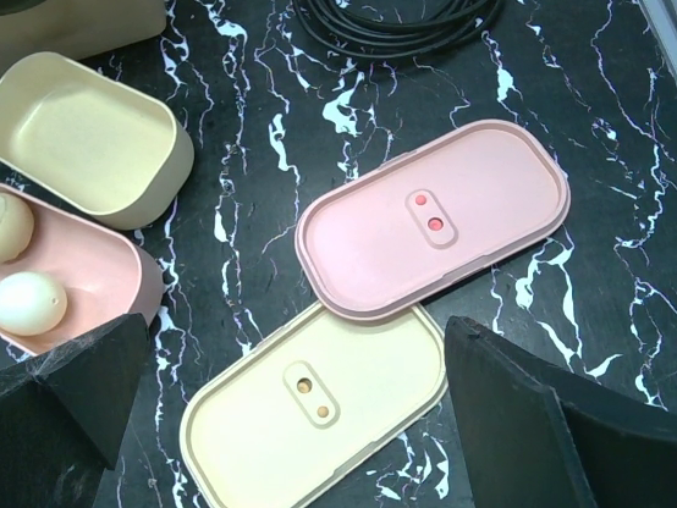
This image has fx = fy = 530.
A curtain is lowered over the photo from its top edge. Which of the egg at (x=27, y=294) or the pink lid at (x=460, y=203) gets covered first?
(a) the egg
(b) the pink lid
b
If a finger tracing straight across the picture must touch the egg at (x=27, y=294) before the pink lid at (x=460, y=203), does it start from the right or left?
(a) left
(b) right
a
Suppose the pink lid at (x=460, y=203) is dragged straight away from the egg at (x=27, y=294). Which way does it move in the camera's view, right or left?
(a) left
(b) right
b
